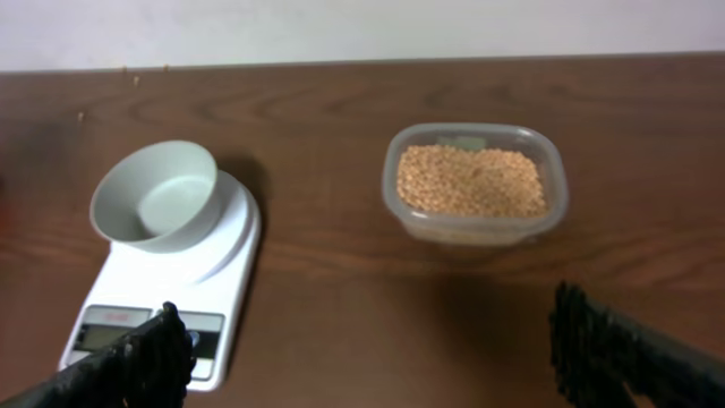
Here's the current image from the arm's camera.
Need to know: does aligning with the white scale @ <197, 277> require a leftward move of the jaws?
yes
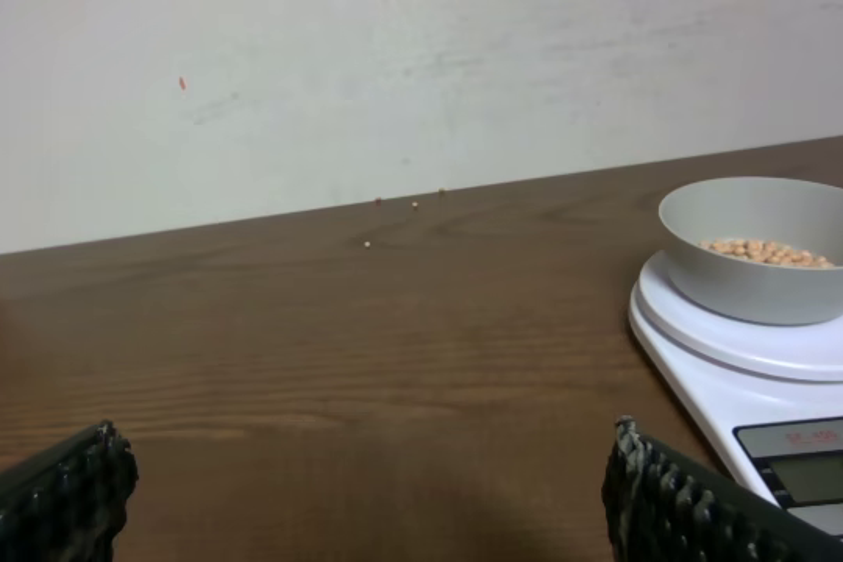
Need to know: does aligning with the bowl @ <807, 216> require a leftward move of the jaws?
no
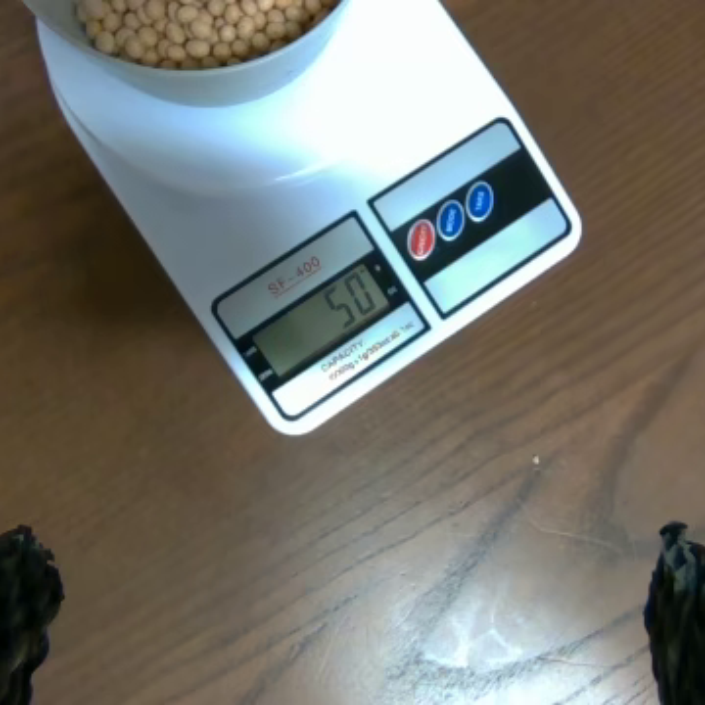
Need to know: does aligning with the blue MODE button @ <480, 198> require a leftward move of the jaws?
no
